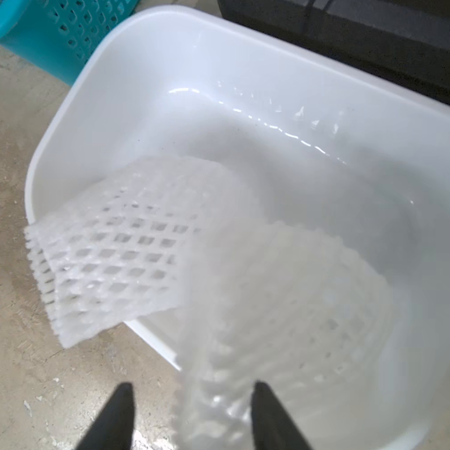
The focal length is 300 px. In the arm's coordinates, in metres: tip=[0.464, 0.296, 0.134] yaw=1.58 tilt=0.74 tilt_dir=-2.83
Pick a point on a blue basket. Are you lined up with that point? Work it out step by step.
Blue basket: pixel (44, 7)
Where the gripper would land if lowered straight down: (192, 400)
Offset right in the image ~ -0.106 m
Offset up in the image ~ 0.199 m
Image right, in the arm's axes = (cos(yaw), sin(yaw)) = (cos(1.58), sin(1.58)) = (-0.009, 1.000)
Image up, in the arm's axes = (-sin(yaw), cos(yaw)) = (-1.000, -0.009)
Move = offset right * image right + offset up * image up = -0.106 * (-0.009, 1.000) + 0.199 * (-1.000, -0.009) = (-0.198, -0.108) m
New position = tip + move = (0.464, 0.296) + (-0.198, -0.108) = (0.266, 0.188) m
Distance to move = sqrt((-0.198)**2 + (-0.108)**2) = 0.226 m
Lined up (within 0.02 m)? 0.226 >= 0.02, so no
